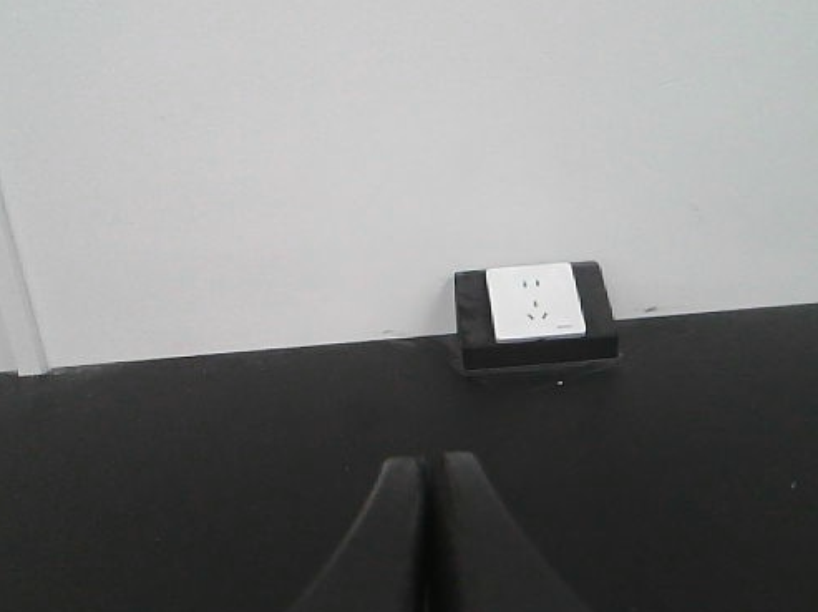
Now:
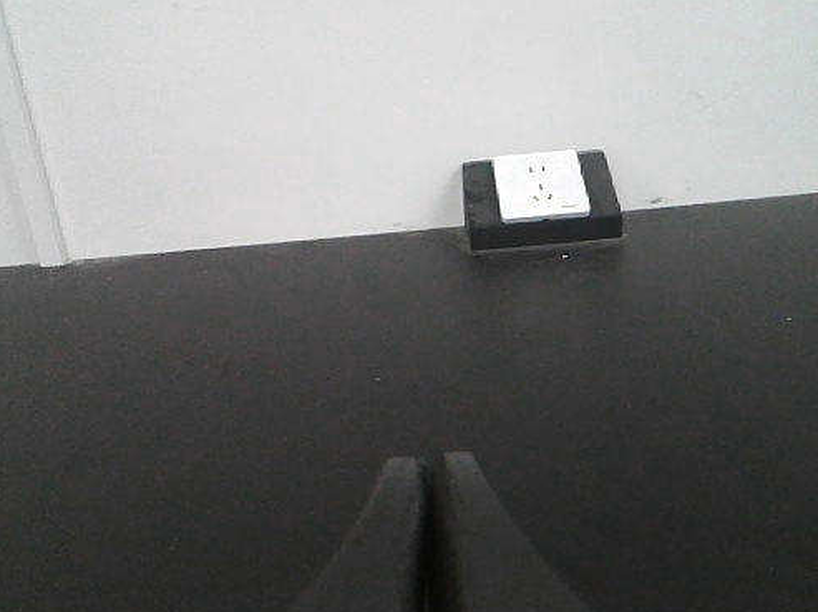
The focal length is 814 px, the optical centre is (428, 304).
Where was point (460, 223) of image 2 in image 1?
[452, 332]
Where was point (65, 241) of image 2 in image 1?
[44, 348]
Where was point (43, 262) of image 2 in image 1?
[21, 371]
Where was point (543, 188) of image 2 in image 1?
[537, 305]
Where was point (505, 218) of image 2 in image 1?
[499, 337]
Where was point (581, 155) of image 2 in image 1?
[576, 267]
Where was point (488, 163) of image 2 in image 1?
[481, 274]
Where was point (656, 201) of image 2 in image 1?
[651, 310]
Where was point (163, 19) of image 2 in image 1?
[148, 130]
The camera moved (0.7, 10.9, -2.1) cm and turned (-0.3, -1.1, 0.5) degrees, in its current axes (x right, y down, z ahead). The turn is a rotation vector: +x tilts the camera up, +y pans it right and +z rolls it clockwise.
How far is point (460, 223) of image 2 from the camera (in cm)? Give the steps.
Match in image 1: (452, 332)
Lens distortion: small
Without the rotation = (452, 332) rotated by (0.3, 1.1, -0.5) degrees = (468, 327)
Parallax in y = 327 - 223 = 104 px
Pixels from centre = 327 - 304 = 23 px
Depth = (focal length · move down - pixels from centre · move ahead) / parallax = (814 · 10.9 - 23 · (-2.1)) / 104 = (8872.6 - (-48.3)) / 104 = 8920.9 / 104 = 85.8 cm
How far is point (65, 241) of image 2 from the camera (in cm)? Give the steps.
Match in image 1: (44, 348)
Lens distortion: small
Without the rotation = (44, 348) rotated by (0.3, 1.1, -0.5) degrees = (63, 347)
Parallax in y = 347 - 241 = 106 px
Pixels from centre = 347 - 304 = 43 px
Depth = (focal length · move down - pixels from centre · move ahead) / parallax = (814 · 10.9 - 43 · (-2.1)) / 106 = (8872.6 - (-90.3)) / 106 = 8962.9 / 106 = 84.6 cm
